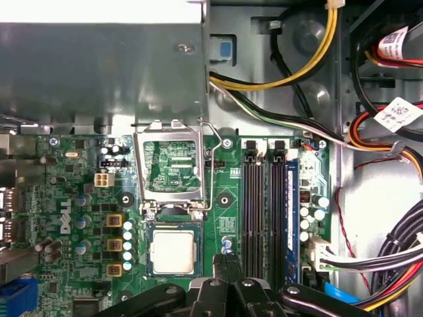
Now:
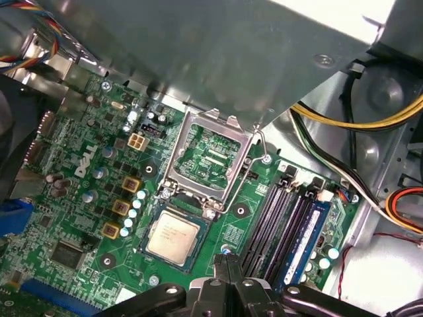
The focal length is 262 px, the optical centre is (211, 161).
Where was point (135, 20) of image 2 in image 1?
[26, 79]
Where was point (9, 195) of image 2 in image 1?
[4, 280]
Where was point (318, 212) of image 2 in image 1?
[291, 172]
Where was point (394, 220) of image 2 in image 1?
[363, 149]
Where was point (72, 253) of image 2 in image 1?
[90, 306]
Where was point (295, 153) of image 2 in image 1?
[252, 126]
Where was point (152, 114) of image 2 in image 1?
[105, 149]
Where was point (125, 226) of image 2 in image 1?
[126, 259]
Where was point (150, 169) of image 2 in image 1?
[127, 199]
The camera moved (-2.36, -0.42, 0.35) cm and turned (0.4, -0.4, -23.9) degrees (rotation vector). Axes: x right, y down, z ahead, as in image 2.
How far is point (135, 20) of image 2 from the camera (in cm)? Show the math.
Match in image 1: (26, 79)
Lens distortion: small
Without the rotation = (26, 79) rotated by (-0.4, 0.4, 23.9) degrees = (77, 14)
Disparity in x = 77 - 135 = -58 px
Pixels from centre = 77 - 211 = -134 px
Depth = (focal length × move right - pixels from centre × move ahead) / disparity = (262 × (-2.36) - (-134) × 0.35) / (-58) = (-618.32 - (-46.9)) / (-58) = -571.42 / (-58) = 9.9 cm
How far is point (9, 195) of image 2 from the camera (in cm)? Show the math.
Match in image 1: (4, 280)
Lens distortion: small
Without the rotation = (4, 280) rotated by (-0.4, 0.4, 23.9) degrees = (-24, 188)
Disparity in x = -24 - 9 = -33 px
Pixels from centre = -24 - 211 = -235 px
Depth = (focal length × move right - pixels from centre × move ahead) / disparity = (262 × (-2.36) - (-235) × 0.35) / (-33) = (-618.32 - (-82.25)) / (-33) = -536.07 / (-33) = 16.2 cm
